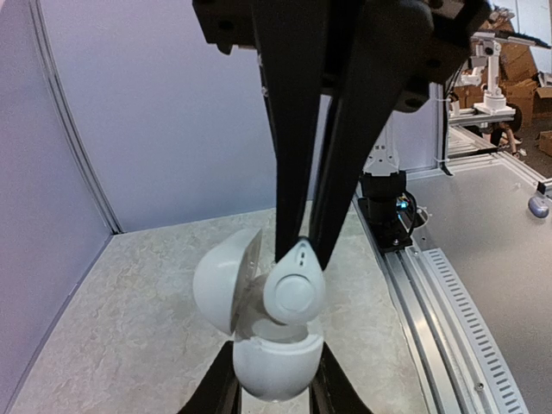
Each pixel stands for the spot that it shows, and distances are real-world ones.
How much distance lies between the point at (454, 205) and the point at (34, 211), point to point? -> 1005 mm.
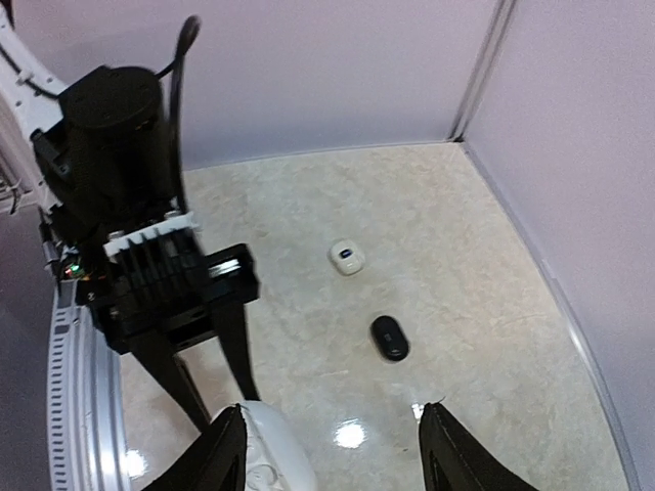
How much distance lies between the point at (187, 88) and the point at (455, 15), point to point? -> 515 mm.
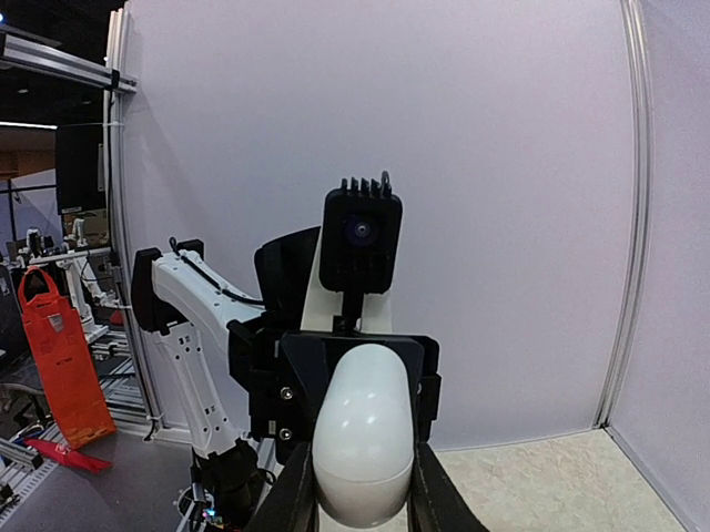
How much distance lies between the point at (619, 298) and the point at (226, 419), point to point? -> 775 mm.
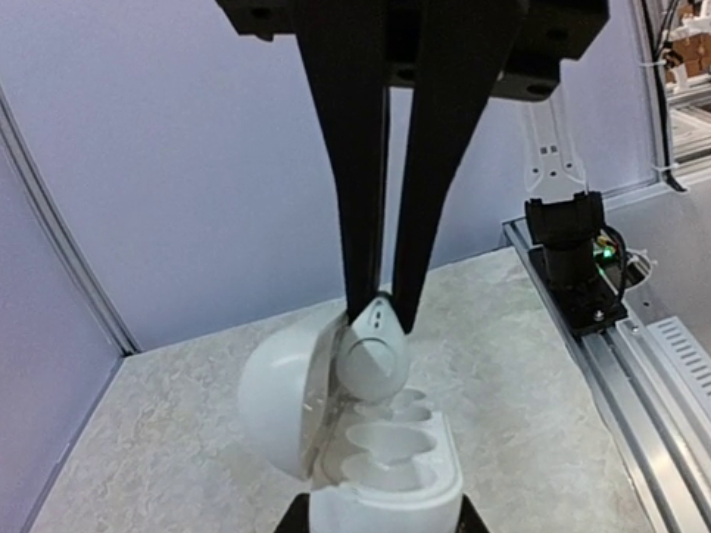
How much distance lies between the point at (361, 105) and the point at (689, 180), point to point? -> 811 mm.
